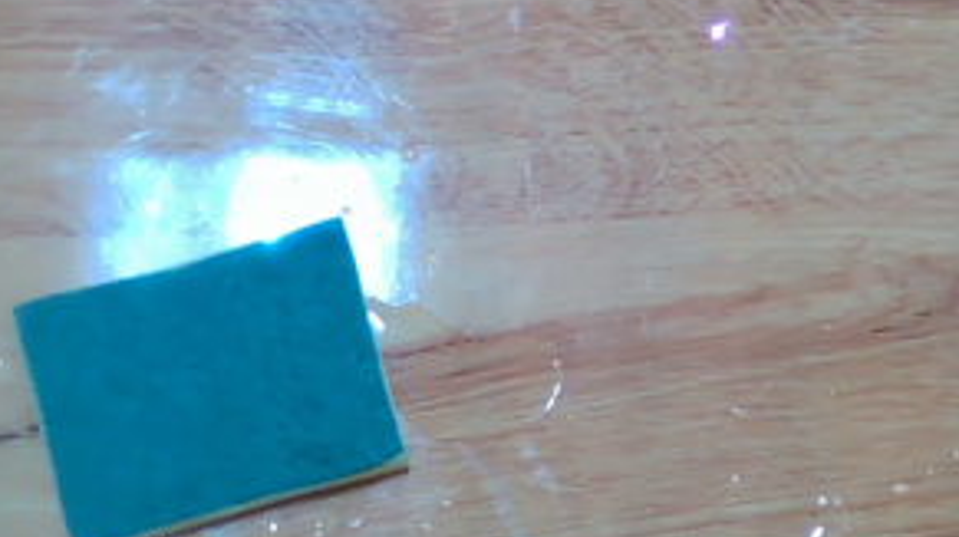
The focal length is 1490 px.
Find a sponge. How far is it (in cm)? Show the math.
Pixel: (215, 400)
Edge pixels: (45, 433), (373, 345)
Size in pixels = √((373 − 45)² + (433 − 345)²) = 340 px
Physical size ≈ 9.2 cm
Distance = focal length × physical size ÷ size in pixels = 1490 × 9.2 ÷ 340 = 40.3 cm
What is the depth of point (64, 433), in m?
0.403
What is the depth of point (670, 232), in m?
0.425
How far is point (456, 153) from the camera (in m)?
0.424
